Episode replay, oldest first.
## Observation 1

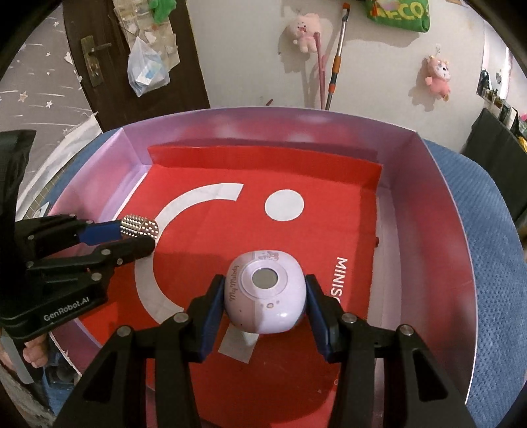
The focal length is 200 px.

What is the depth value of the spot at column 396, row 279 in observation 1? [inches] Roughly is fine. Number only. 5
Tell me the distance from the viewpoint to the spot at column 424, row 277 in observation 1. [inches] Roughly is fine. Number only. 4
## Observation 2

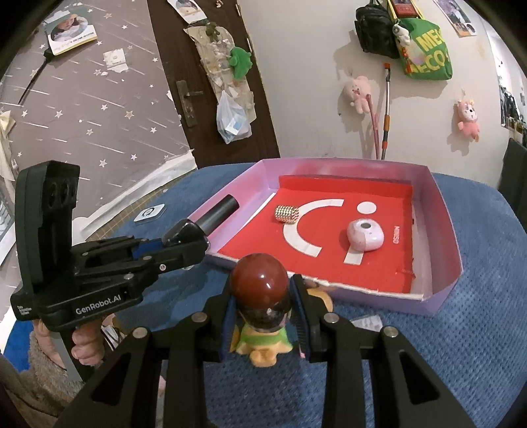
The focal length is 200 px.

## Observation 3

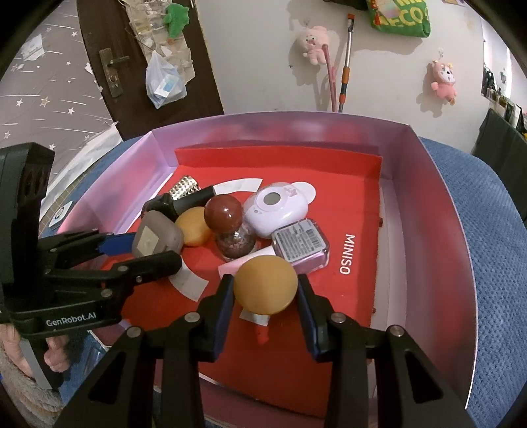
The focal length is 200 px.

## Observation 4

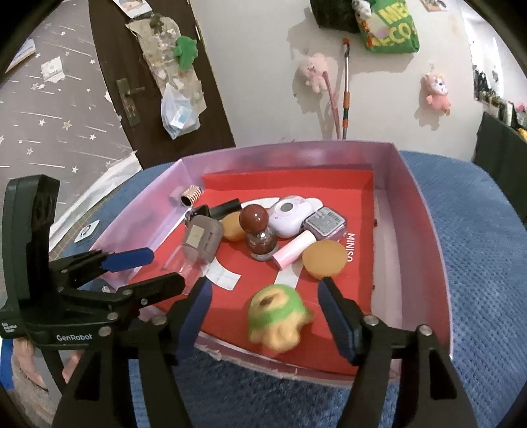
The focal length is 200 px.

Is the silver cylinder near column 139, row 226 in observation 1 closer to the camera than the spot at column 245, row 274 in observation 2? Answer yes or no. No
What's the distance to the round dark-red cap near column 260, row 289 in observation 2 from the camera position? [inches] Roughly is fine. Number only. 3
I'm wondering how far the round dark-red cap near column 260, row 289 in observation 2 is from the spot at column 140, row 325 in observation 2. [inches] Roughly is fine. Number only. 10
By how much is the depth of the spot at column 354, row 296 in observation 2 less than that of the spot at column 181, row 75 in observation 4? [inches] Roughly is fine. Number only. 26
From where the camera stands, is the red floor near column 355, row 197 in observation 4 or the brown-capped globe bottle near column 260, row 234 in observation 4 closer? brown-capped globe bottle
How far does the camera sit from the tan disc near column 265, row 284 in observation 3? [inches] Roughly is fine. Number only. 4
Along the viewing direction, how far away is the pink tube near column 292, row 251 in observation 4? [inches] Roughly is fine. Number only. 7
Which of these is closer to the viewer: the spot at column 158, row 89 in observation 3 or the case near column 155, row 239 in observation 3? case near column 155, row 239 in observation 3
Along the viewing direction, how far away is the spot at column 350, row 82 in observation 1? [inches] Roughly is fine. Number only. 33
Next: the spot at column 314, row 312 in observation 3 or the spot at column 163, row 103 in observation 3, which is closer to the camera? spot at column 314, row 312 in observation 3
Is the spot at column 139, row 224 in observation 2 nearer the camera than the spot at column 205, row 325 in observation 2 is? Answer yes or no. No
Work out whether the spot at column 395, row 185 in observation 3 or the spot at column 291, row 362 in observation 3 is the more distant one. spot at column 395, row 185 in observation 3
